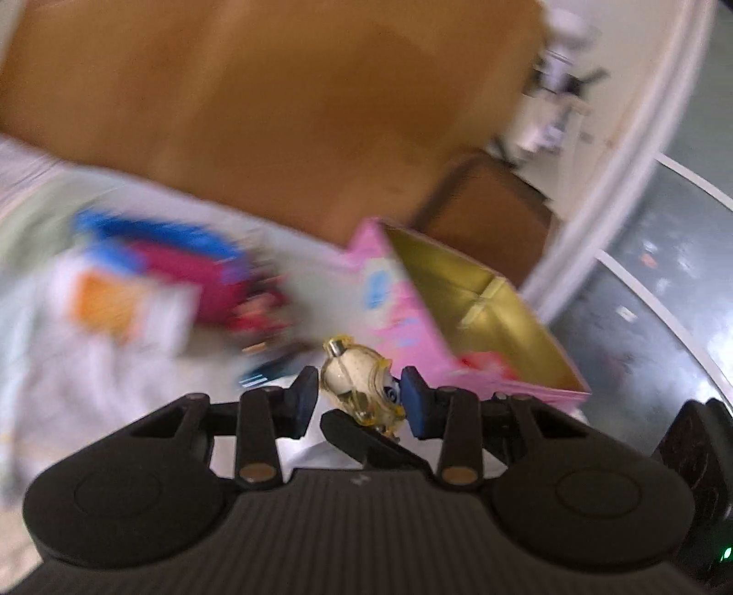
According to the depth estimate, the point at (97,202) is 290 mm from the camera.
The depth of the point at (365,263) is 455 mm.
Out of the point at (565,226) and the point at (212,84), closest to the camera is the point at (212,84).
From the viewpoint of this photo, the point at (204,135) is 374 mm away.
